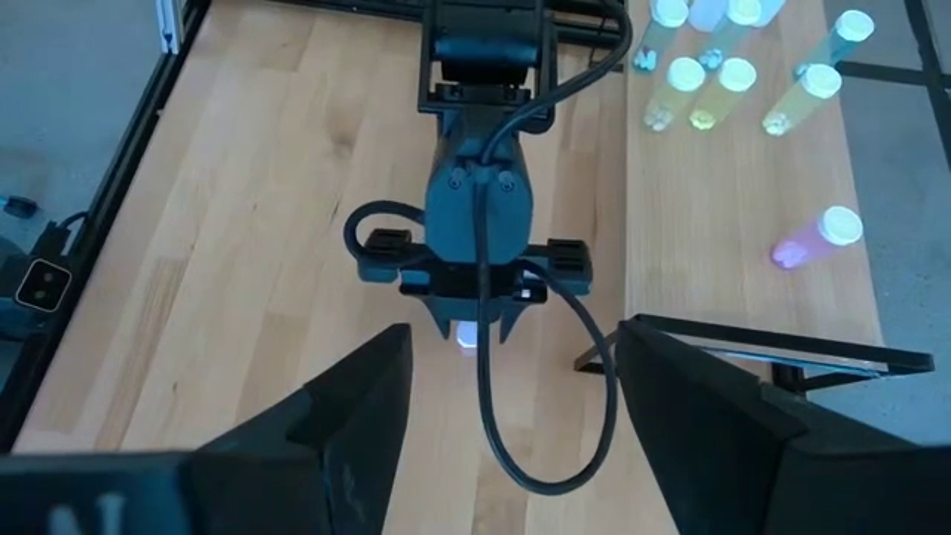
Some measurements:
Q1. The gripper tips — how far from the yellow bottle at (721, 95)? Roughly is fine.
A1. 357 millimetres

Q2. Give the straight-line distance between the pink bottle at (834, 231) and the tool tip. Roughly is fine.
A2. 313 millimetres

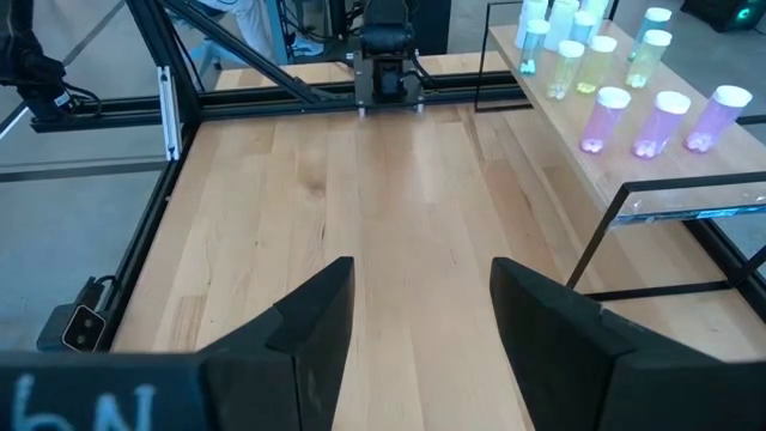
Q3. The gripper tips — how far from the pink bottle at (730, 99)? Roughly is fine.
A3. 406 millimetres

